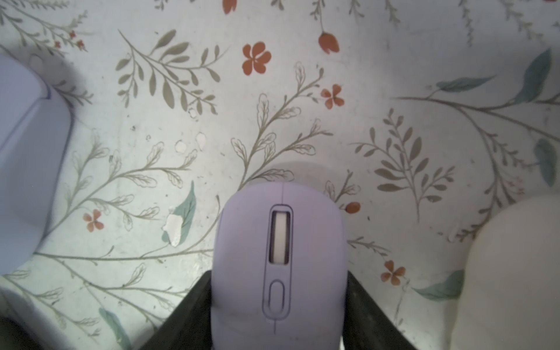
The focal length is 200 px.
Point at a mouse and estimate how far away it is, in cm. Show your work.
Position in the image: (278, 282)
Endpoints: (213, 266), (347, 266)
Size in the image = 347 − 213 = 134 px
Actual size ≈ 5.7 cm
Depth = focal length × actual size / size in the image = 200 × 5.7 / 134 = 8.5 cm
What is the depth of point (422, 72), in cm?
10.4
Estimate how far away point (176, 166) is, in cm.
11.1
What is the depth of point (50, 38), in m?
0.113
